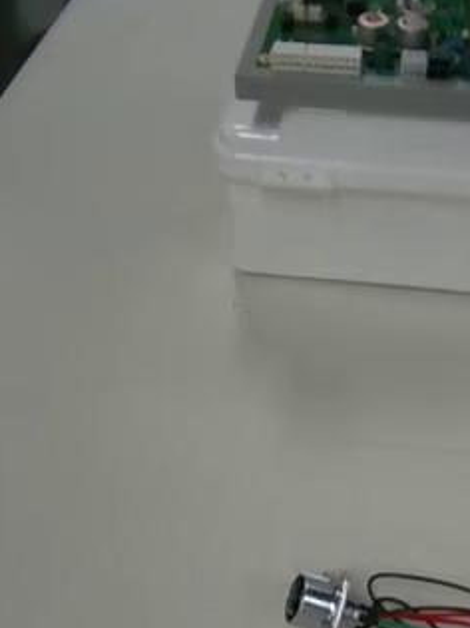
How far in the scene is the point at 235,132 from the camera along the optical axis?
1.639ft

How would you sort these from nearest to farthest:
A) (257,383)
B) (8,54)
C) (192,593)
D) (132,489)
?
1. (192,593)
2. (132,489)
3. (257,383)
4. (8,54)

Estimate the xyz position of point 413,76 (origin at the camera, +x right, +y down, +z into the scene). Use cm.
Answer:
(10.0, -13.1, 45.4)

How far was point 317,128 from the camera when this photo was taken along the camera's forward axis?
479 mm

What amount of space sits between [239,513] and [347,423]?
89 millimetres

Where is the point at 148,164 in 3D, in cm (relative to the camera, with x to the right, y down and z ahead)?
(-7.0, -12.1, 68.4)

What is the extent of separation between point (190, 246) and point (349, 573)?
0.966ft

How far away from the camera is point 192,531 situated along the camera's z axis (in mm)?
414

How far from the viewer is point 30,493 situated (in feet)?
1.441

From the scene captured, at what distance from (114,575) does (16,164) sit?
40.8 centimetres

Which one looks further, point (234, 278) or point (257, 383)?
point (234, 278)

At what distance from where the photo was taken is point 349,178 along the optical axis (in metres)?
0.483

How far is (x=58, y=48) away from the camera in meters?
0.849

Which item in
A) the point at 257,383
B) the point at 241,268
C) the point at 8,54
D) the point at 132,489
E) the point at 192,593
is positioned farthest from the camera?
the point at 8,54

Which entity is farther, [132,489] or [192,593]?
[132,489]

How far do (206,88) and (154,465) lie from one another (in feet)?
1.452

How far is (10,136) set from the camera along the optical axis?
2.379 ft

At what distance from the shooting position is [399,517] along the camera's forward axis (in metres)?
0.411

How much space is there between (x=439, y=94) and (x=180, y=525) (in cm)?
27.4

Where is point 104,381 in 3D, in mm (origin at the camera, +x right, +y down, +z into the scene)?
(-82, 44, 501)

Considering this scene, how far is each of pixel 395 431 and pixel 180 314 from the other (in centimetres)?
17.3

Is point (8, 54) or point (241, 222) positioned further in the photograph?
point (8, 54)

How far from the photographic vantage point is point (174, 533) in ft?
1.356
